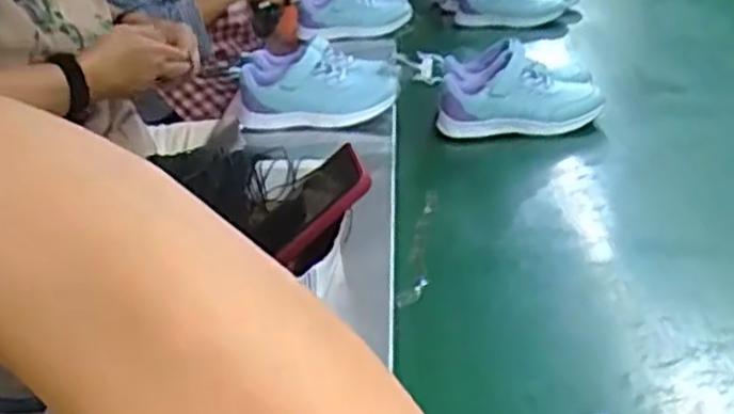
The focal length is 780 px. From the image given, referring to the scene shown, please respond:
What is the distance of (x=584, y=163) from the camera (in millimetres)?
900

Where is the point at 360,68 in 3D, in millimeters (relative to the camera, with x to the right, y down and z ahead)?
(-9, -179, 1013)

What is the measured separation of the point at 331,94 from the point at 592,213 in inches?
14.62

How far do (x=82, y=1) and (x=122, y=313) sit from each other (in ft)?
3.164

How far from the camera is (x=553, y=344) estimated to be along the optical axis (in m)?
0.607

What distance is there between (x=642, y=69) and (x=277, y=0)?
1.976ft

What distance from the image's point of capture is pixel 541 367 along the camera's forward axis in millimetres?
584

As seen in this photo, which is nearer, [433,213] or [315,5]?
[433,213]

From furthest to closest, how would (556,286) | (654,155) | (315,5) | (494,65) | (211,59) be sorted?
(211,59)
(315,5)
(494,65)
(654,155)
(556,286)

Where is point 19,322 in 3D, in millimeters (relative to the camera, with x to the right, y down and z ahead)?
(-87, 29, 196)

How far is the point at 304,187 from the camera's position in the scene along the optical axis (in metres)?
0.674

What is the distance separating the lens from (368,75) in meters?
1.007

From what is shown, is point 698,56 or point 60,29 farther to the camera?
point 698,56

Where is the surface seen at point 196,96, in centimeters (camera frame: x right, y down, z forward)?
(-30.9, -20.0, 141.6)

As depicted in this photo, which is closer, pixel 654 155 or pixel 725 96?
pixel 654 155

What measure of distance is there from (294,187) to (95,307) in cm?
48.1

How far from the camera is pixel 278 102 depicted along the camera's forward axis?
992 millimetres

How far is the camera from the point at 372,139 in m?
1.011

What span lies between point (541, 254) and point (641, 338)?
0.490ft

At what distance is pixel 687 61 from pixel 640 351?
0.750 meters

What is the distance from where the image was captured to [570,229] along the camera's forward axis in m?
0.759

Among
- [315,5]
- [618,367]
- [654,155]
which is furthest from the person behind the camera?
[315,5]

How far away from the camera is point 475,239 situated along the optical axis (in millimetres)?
782
